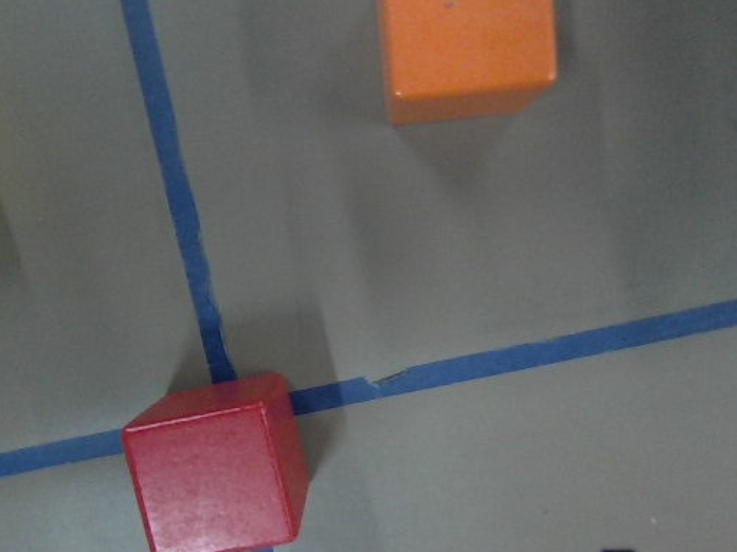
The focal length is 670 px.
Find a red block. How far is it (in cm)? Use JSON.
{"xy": [215, 453], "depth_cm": 21.7}
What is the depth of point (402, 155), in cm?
25.0
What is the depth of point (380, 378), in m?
0.262
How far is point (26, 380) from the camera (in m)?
0.266
